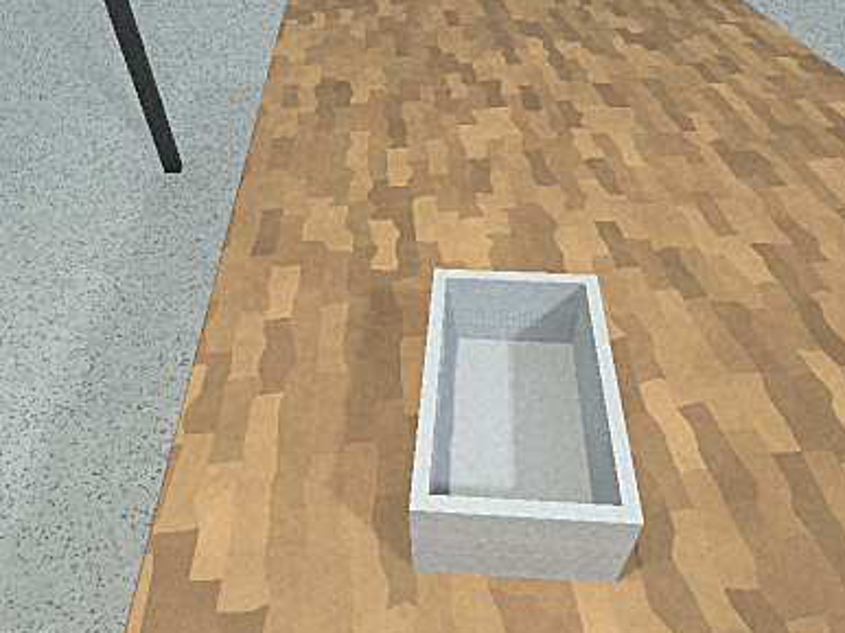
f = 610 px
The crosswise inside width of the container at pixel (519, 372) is 0.077 m.
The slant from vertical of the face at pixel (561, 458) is 90°.
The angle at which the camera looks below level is 45°.
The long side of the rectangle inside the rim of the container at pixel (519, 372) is 0.131 m.
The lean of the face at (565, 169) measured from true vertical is 90°.
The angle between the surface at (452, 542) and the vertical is 0°.
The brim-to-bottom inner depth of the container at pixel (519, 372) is 0.050 m.
